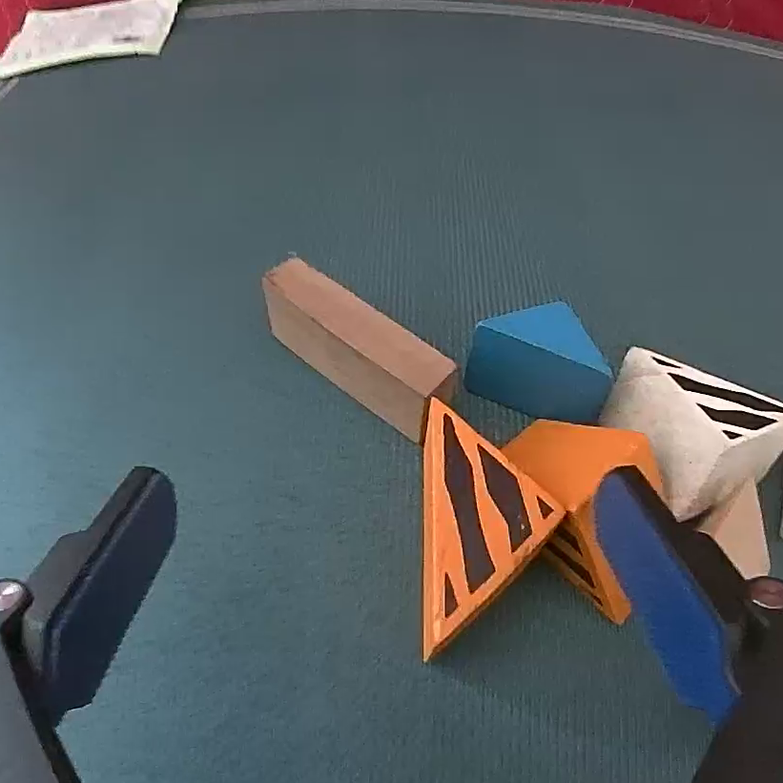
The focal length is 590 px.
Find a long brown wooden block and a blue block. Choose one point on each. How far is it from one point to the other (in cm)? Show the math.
Long brown wooden block: pixel (319, 321), depth: about 15.8 cm
Blue block: pixel (537, 360), depth: about 15.5 cm
Difference in the image plane: about 5.9 cm
Depth difference = 15.8 - 15.5 = 0.3 cm
Distance = sqrt(difference in the image plane^2 + depth difference^2) = sqrt(5.9^2 + 0.3^2) = 5.9 cm
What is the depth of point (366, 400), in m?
0.168
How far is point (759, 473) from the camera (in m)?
0.134
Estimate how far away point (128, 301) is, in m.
0.199
